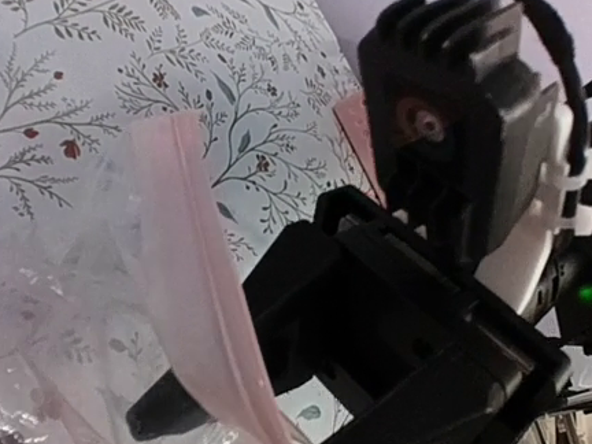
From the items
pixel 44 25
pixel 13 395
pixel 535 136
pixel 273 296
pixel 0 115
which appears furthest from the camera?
pixel 44 25

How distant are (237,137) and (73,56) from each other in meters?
0.141

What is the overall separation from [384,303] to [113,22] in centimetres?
26.5

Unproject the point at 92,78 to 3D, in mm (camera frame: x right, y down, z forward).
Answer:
(-123, -86, 255)

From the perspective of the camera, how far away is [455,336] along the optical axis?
114mm

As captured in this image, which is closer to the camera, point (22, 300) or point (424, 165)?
point (424, 165)

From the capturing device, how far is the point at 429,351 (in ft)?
0.407

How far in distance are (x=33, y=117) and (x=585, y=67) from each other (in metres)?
0.637

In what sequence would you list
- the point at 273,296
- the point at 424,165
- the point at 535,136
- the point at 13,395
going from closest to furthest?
the point at 535,136 → the point at 424,165 → the point at 273,296 → the point at 13,395

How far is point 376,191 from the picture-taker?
51.1cm

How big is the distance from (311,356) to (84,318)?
4.54 inches

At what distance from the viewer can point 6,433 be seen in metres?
0.153

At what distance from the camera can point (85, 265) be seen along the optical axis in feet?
0.705

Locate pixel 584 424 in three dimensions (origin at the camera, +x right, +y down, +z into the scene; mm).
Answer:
(845, 595, 1104)

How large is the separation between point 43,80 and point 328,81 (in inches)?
14.22

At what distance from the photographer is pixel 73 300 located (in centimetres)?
20.3

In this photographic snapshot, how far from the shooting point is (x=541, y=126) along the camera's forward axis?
76mm

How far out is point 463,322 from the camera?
119 mm

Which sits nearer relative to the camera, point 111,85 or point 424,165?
point 424,165

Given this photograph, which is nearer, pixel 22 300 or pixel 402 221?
pixel 402 221

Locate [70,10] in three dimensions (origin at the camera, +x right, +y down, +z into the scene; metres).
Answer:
(-0.144, -0.134, 0.254)

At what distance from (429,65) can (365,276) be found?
7.2 centimetres

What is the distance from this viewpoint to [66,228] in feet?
0.697
